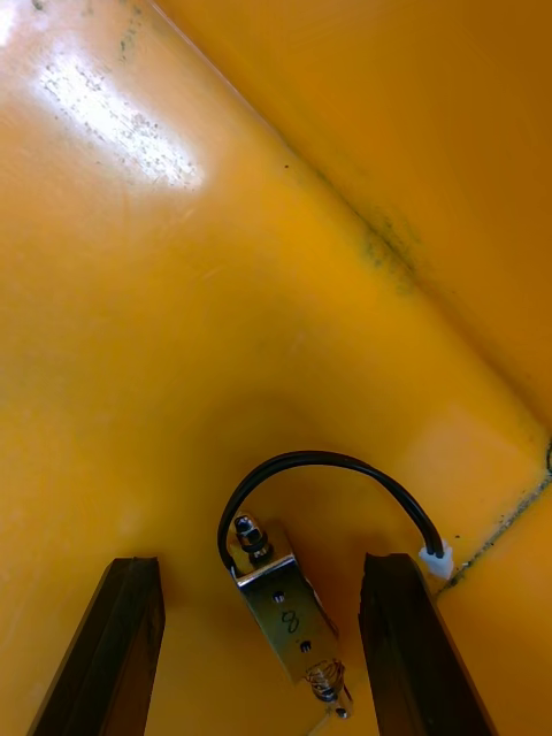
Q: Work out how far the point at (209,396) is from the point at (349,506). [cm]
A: About 4.5 cm, straight-line.
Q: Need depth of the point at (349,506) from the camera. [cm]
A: That's 11.1 cm.
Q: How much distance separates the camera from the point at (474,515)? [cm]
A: The camera is 11.9 cm from the point at (474,515).
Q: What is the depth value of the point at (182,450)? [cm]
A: It's about 10.1 cm away.
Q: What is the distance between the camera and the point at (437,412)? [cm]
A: Around 11.1 cm.
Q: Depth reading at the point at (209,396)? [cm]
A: About 10.0 cm.
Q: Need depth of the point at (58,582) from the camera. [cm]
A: Estimated at 10.1 cm.
